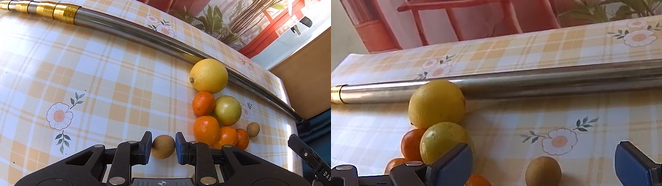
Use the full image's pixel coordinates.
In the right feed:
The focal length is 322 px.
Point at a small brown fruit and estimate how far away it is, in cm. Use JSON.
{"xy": [543, 175], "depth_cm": 22.4}
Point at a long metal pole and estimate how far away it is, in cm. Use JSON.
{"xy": [644, 73], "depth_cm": 27.7}
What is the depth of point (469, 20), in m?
0.824
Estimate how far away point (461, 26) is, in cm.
84.9
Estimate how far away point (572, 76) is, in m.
0.299
